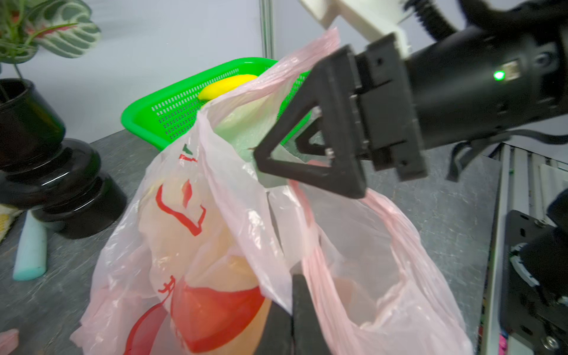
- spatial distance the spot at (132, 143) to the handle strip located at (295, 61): 469mm.
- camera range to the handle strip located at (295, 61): 134mm.
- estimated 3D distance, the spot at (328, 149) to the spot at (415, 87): 49mm.
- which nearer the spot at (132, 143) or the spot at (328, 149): The spot at (328, 149).
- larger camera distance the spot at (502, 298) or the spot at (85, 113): The spot at (85, 113).
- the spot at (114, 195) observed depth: 308mm.
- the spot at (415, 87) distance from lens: 96mm.
